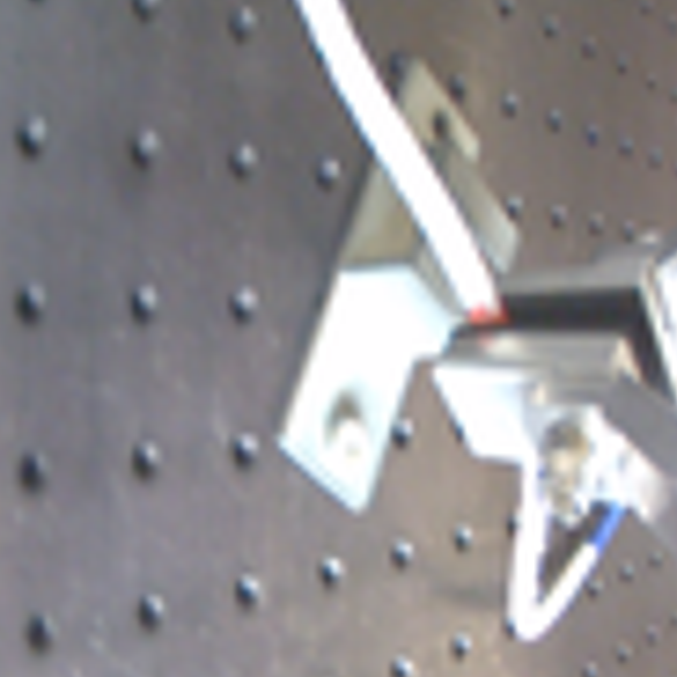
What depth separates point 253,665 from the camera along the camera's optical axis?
0.563ft

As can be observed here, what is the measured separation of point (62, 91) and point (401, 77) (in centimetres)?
9.3

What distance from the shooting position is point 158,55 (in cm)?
15.8

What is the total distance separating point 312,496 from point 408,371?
3.9 cm

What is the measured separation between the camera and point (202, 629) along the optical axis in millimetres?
164

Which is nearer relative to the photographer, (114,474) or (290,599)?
(114,474)

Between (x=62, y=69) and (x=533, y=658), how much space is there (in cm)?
19.1

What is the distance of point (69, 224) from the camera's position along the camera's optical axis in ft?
0.48

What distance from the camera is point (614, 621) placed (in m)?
0.27

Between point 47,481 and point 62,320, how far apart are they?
24 mm

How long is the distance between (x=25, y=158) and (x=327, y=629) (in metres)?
0.11

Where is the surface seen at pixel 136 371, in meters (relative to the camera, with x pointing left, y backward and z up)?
(0.041, -0.155, -0.005)

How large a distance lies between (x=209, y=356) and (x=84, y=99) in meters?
0.05

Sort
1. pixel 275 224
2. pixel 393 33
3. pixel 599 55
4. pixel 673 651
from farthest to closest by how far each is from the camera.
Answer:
pixel 673 651, pixel 599 55, pixel 393 33, pixel 275 224

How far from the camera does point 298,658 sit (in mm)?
180

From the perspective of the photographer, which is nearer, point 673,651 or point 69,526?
point 69,526

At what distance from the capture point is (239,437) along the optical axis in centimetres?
17.1

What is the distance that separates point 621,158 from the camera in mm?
278

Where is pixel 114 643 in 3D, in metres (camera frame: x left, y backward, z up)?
(0.045, -0.150, -0.047)

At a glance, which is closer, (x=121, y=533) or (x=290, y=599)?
(x=121, y=533)

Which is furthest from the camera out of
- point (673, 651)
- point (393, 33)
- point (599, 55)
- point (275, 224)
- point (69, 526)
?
point (673, 651)

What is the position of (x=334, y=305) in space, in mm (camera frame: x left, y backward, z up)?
(1, -183, 6)

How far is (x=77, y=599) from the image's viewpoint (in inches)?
5.72
